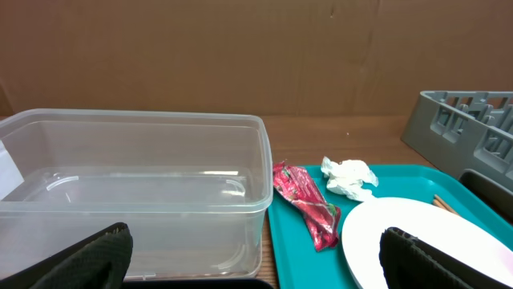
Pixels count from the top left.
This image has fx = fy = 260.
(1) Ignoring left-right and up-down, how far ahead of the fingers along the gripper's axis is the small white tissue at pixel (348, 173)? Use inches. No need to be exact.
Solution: 10 inches
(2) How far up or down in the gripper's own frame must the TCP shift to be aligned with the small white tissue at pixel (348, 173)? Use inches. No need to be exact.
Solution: 5 inches down
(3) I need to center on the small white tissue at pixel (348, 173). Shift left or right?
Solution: right
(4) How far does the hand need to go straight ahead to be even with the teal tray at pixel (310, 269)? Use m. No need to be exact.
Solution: 0.12 metres
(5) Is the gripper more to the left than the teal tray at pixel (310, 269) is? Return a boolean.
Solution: true
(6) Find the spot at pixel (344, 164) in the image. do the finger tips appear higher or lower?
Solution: lower
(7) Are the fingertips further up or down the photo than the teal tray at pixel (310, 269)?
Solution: up
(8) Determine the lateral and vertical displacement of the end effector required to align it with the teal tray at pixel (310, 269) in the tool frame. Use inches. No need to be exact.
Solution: 2 inches right / 7 inches down
